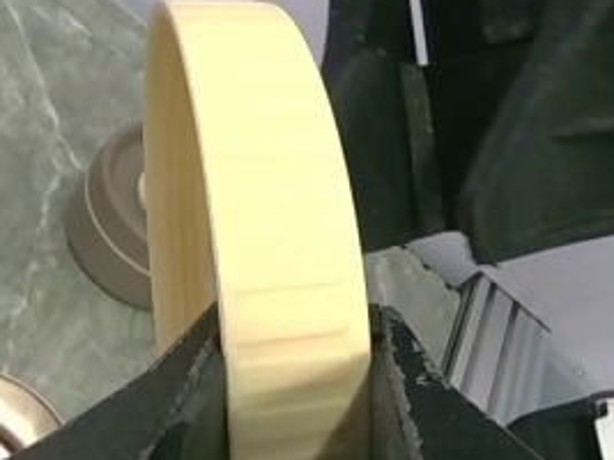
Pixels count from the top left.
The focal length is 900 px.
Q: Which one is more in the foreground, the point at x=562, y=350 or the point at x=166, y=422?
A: The point at x=166, y=422.
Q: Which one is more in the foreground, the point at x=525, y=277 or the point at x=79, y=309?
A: The point at x=79, y=309.
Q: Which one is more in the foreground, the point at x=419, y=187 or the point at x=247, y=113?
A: The point at x=247, y=113.
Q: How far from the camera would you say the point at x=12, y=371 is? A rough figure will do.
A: About 51 centimeters.
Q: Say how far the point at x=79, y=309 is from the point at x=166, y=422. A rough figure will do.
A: About 48 centimeters.
